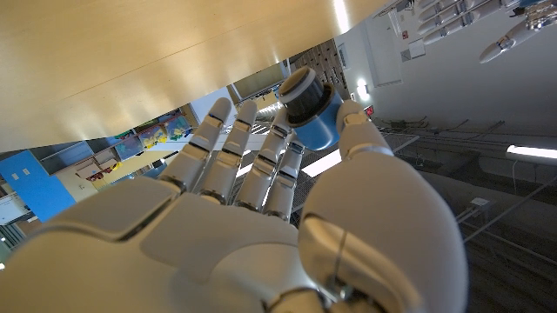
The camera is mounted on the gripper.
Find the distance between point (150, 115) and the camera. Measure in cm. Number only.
102

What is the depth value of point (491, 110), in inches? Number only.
114

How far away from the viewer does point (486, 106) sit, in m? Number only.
2.93

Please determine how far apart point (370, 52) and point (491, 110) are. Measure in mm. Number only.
2237

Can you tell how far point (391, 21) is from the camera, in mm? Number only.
3548

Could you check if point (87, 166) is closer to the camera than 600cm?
yep

